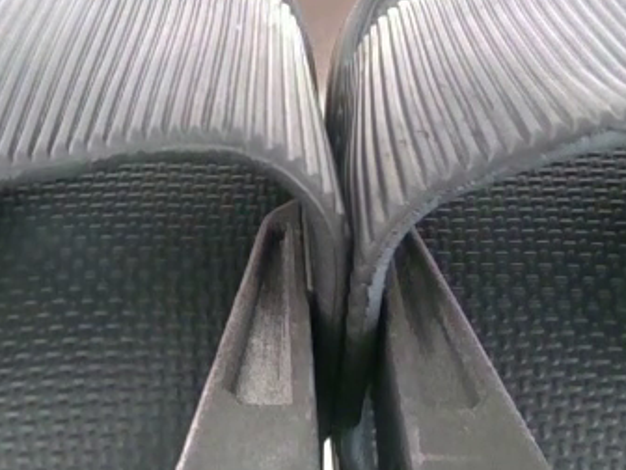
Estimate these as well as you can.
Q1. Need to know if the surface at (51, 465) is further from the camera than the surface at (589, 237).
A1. no

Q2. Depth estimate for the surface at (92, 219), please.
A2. 12.4 cm

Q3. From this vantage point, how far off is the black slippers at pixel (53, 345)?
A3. 11.8 cm

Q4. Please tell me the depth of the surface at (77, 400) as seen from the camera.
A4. 11.3 cm

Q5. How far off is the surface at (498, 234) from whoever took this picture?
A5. 12.8 cm

